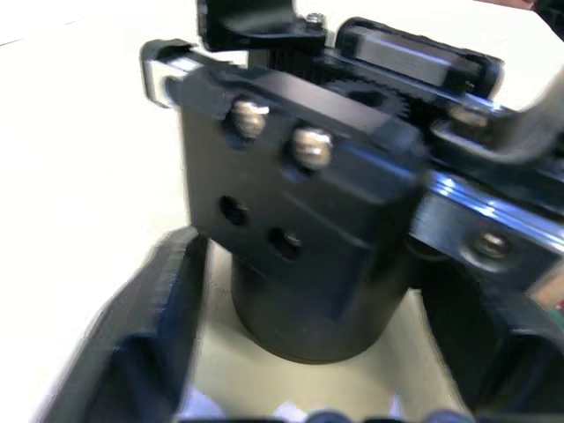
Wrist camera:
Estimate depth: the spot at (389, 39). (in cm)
7.0 centimetres

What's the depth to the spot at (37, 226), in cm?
11.1 centimetres

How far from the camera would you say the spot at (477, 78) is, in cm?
6.4 centimetres

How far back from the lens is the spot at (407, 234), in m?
0.052 metres

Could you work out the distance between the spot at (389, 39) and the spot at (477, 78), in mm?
19 millimetres

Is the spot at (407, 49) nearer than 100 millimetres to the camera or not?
Yes

